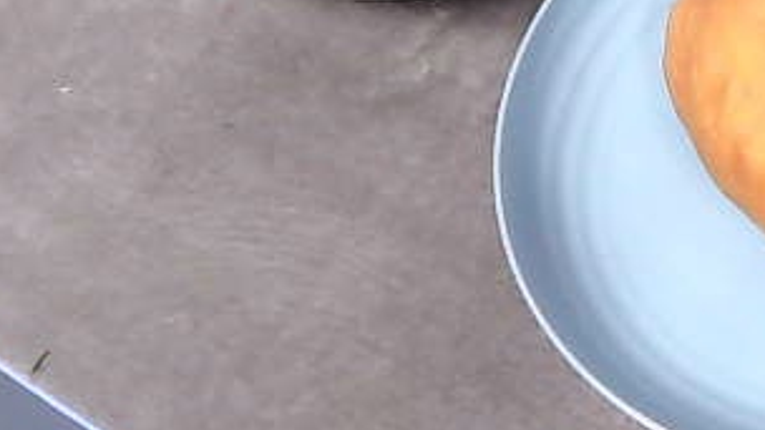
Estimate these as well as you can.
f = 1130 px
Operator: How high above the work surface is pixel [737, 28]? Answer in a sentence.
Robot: It's 0.057 m up.
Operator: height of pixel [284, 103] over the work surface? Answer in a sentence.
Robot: Its height is 0.000 m.
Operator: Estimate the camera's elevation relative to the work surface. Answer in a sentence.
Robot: It's 0.298 m up.
